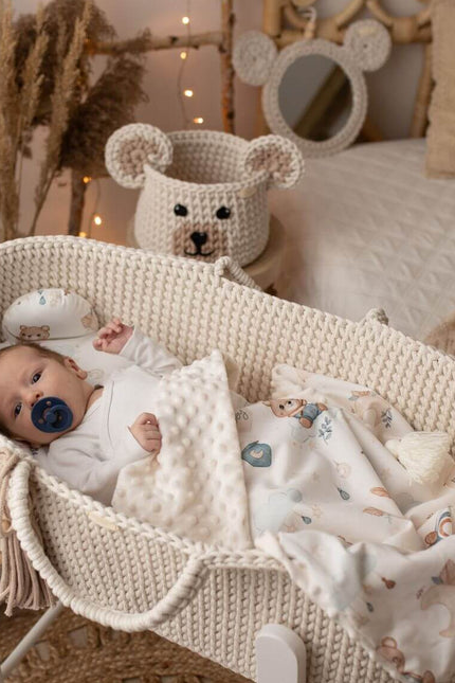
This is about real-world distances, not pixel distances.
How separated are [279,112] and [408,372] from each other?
1110 millimetres

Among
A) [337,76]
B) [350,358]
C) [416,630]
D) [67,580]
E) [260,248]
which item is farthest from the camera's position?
[337,76]

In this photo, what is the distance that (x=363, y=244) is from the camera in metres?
1.91

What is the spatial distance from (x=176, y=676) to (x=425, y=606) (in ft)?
2.20

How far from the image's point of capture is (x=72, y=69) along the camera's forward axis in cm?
164

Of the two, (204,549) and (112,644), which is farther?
(112,644)

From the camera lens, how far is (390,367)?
1282mm

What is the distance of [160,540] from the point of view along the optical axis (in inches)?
39.0

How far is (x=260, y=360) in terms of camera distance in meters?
1.37

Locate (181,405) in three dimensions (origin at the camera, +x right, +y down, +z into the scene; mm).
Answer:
(-61, 85, 1239)

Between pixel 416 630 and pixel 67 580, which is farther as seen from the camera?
pixel 67 580

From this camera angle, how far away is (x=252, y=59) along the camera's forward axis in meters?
2.17

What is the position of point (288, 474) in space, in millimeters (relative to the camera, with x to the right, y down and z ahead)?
(77, 170, 1183)

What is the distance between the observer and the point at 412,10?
7.45 feet

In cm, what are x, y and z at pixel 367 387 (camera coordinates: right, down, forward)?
(20, 6, 131)

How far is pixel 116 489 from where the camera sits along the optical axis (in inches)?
46.2

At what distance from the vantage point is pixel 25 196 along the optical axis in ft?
7.20

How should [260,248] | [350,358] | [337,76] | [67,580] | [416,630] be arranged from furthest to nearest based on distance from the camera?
[337,76] > [260,248] > [350,358] > [67,580] > [416,630]

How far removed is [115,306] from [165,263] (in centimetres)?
12

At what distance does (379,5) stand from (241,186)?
793 millimetres

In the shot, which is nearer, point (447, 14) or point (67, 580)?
point (67, 580)

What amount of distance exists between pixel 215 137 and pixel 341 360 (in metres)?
0.71

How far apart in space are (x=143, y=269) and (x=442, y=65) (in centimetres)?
105
